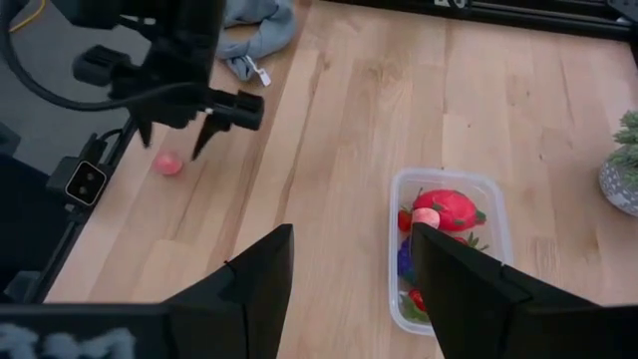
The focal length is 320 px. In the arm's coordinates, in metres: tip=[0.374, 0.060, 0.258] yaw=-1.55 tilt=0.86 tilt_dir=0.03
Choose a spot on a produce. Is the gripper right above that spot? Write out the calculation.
Produce: at (455, 207)
Going straight down, the gripper lands at: (333, 318)
Offset right in the picture ~ 0.132 m
Offset up in the picture ~ 0.106 m
Picture right, in the arm's axes = (cos(yaw), sin(yaw)) = (cos(-1.55), sin(-1.55)) = (0.021, -1.000)
Picture up, in the arm's axes = (-sin(yaw), cos(yaw)) = (1.000, 0.021)
Move = offset right * picture right + offset up * picture up = 0.132 * (0.021, -1.000) + 0.106 * (1.000, 0.021) = (0.109, -0.130) m
Target = tip + move = (0.374, 0.060) + (0.109, -0.130) = (0.483, -0.070) m
Distance to move = sqrt(0.109**2 + (-0.130)**2) = 0.170 m
Lined up (within 0.02 m)? 0.170 >= 0.02, so no
